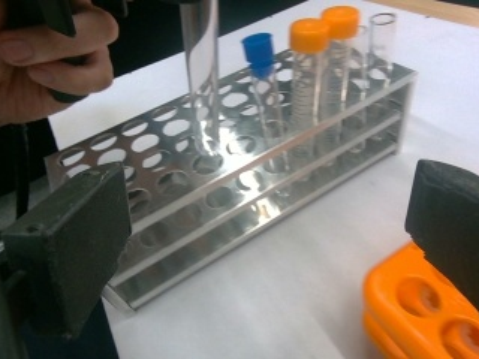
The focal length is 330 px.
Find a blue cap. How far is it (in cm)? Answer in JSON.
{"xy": [258, 42], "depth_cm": 16.6}
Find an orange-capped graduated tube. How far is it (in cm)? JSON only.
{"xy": [307, 29], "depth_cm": 16.8}
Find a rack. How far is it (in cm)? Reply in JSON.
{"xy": [183, 223], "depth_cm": 20.3}
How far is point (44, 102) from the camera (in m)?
0.204
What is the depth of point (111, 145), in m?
0.220
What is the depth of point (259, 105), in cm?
19.5
